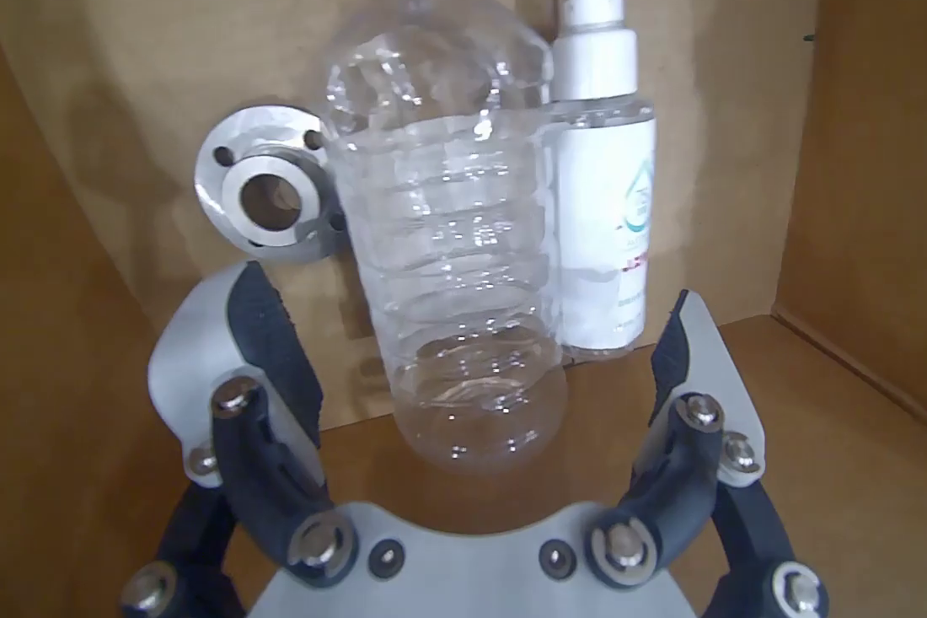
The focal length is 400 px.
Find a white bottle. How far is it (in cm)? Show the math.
Pixel: (606, 142)
Endpoints: (556, 142), (654, 139)
Apparent size = √((654 − 556)² + (142 − 139)²) = 98 px
Physical size ≈ 3.1 cm
Distance = focal length × physical size / apparent size = 400 × 3.1 / 98 = 12.7 cm
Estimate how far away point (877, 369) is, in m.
0.159
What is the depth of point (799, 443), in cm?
14.8
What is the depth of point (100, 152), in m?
0.133
